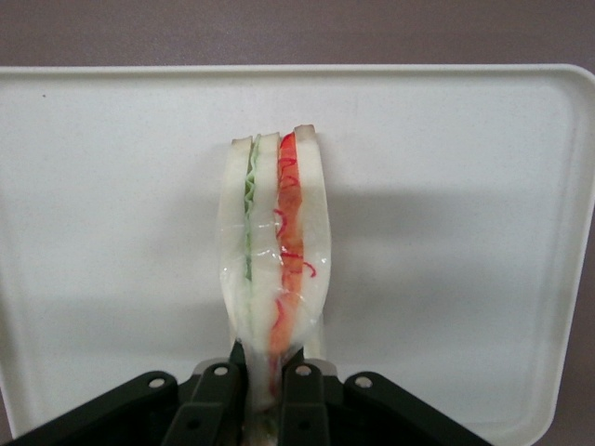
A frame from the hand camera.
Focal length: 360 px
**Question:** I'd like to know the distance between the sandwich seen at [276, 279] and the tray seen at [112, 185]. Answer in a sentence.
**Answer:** The real-world distance between the sandwich seen at [276, 279] and the tray seen at [112, 185] is approximately 134 mm.

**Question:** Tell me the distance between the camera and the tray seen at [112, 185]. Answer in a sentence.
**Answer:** The distance between the lens and the tray seen at [112, 185] is 218 mm.

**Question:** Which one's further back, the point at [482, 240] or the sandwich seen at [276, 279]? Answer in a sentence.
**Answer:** Comparing the sandwich seen at [276, 279] and the point at [482, 240], the more distant object is the point at [482, 240].

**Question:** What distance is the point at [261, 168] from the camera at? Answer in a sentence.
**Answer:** As far as I can tell, the point at [261, 168] is 183 mm from the camera.

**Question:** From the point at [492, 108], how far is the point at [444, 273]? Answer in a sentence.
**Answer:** Between the point at [492, 108] and the point at [444, 273], the distance is 106 mm.

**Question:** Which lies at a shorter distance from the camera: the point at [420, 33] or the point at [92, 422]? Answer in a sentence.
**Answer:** Looking at the point at [420, 33] and the point at [92, 422], what sits nearer the lens is the point at [92, 422].

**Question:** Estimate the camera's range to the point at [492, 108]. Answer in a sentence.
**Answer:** From where the picture was taken, the point at [492, 108] is about 213 mm away.

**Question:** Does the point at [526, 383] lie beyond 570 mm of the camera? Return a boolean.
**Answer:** false

